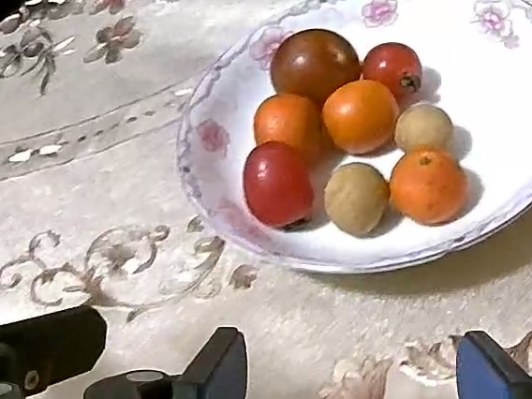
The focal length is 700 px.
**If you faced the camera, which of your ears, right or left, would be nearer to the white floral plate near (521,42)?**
Left

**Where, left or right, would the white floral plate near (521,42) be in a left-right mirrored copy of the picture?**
Left

